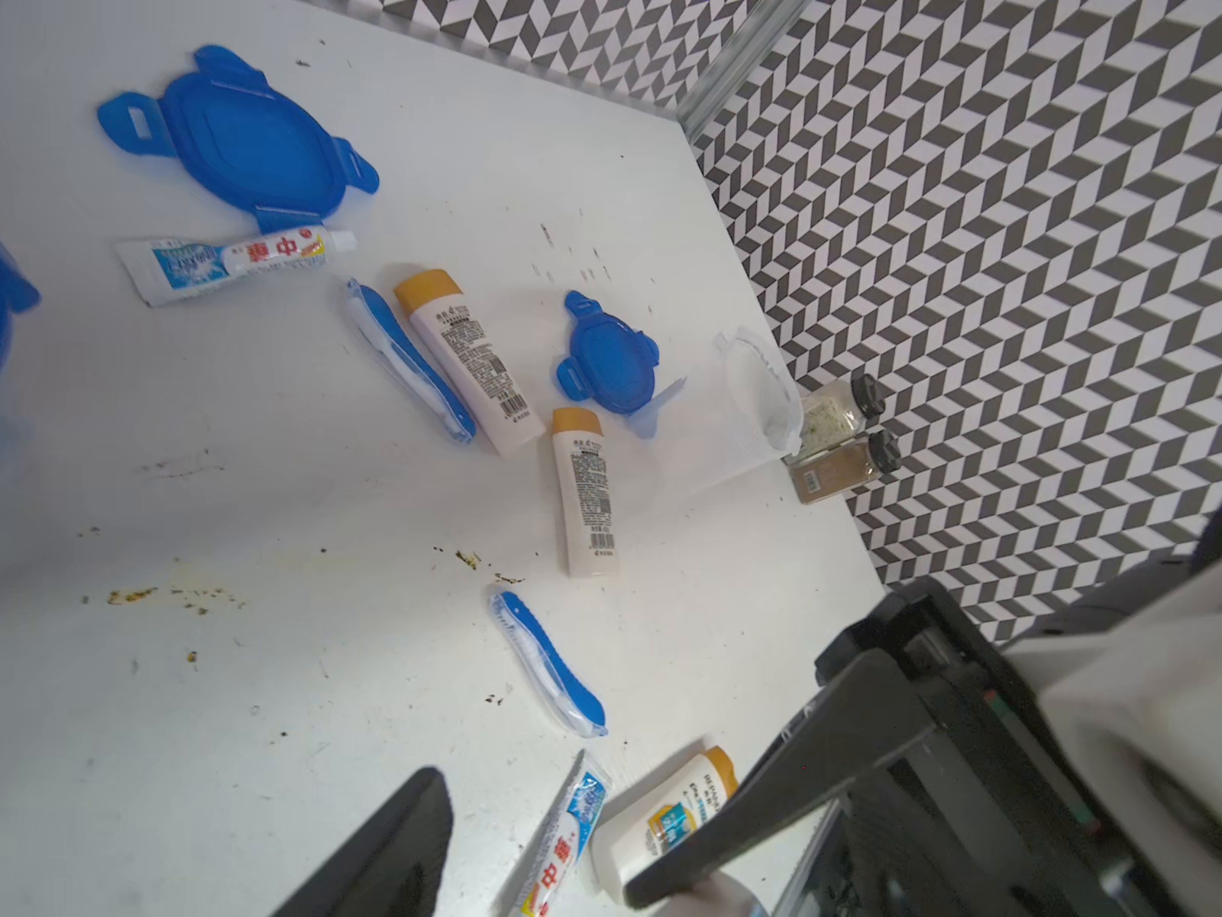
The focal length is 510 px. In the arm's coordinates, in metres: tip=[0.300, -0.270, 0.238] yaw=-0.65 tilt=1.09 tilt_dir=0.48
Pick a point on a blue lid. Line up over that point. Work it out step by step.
Blue lid: at (252, 144)
Where the gripper would land: (337, 772)
Error right in the picture ~ -0.119 m
Error up in the picture ~ 0.303 m
Picture right, in the arm's axes = (cos(yaw), sin(yaw)) = (cos(-0.65), sin(-0.65)) = (0.796, -0.605)
Picture up, in the arm's axes = (-sin(yaw), cos(yaw)) = (0.605, 0.796)
Move = error right * picture right + error up * picture up = -0.119 * (0.796, -0.605) + 0.303 * (0.605, 0.796) = (0.089, 0.313) m
Goal = tip + move = (0.300, -0.270) + (0.089, 0.313) = (0.389, 0.043) m
Distance to move = sqrt(0.089**2 + 0.313**2) = 0.325 m
Already lined up (within 0.02 m)? 0.325 >= 0.02, so no
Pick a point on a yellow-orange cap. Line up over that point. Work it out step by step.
Yellow-orange cap: at (430, 284)
Where the gripper would land: (337, 772)
Error right in the picture ~ -0.012 m, after correcting for the viewing angle (in raw pixels, the point is right of the landing spot)
Error up in the picture ~ 0.265 m
Picture right, in the arm's axes = (cos(yaw), sin(yaw)) = (cos(-0.65), sin(-0.65)) = (0.796, -0.605)
Picture up, in the arm's axes = (-sin(yaw), cos(yaw)) = (0.605, 0.796)
Move = error right * picture right + error up * picture up = -0.012 * (0.796, -0.605) + 0.265 * (0.605, 0.796) = (0.151, 0.218) m
Goal = tip + move = (0.300, -0.270) + (0.151, 0.218) = (0.451, -0.052) m
Distance to move = sqrt(0.151**2 + 0.218**2) = 0.265 m
Already lined up (within 0.02 m)? 0.265 >= 0.02, so no
